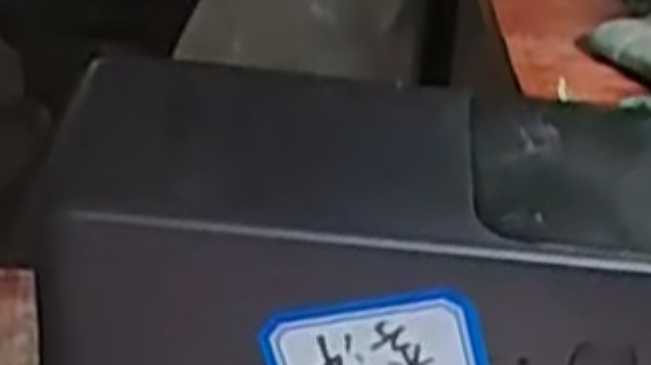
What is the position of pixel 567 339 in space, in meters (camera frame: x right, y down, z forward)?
(0.042, 0.027, 0.226)

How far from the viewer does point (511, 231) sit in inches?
8.63

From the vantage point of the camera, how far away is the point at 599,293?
222mm

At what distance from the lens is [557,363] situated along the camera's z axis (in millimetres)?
229

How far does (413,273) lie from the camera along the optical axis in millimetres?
221

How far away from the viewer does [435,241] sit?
0.219m

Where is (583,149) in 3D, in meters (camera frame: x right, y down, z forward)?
(0.048, -0.006, 0.243)

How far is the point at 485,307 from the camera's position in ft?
0.736

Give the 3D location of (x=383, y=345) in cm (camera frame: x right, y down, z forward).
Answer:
(1.0, 2.8, 23.0)

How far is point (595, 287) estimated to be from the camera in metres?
0.221

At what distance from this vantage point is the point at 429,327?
0.227 meters

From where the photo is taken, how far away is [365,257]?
221 mm
